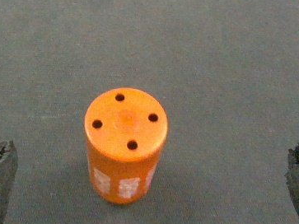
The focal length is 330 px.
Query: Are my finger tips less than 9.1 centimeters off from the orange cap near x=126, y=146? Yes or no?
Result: yes
